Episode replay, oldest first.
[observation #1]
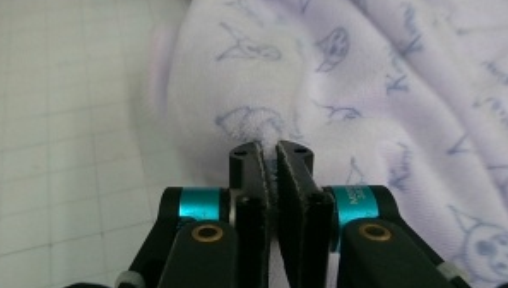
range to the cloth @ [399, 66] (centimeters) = 21.4
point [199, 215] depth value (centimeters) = 8.4
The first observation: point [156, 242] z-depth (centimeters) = 7.6
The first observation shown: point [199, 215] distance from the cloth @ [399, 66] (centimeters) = 17.0
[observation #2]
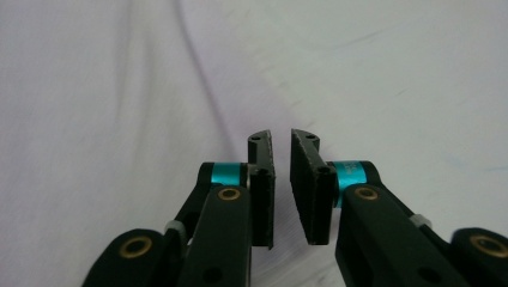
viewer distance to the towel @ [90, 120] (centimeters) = 17.8
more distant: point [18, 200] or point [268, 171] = point [18, 200]
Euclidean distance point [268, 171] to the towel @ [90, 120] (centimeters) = 15.4
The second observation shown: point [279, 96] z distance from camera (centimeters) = 18.4
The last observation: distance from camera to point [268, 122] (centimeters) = 17.3
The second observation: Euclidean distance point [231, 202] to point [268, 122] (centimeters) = 11.2
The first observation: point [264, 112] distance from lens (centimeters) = 14.7
